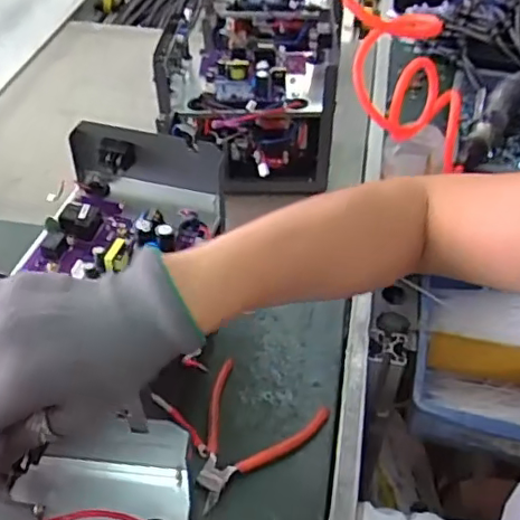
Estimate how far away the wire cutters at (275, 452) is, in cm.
57.0
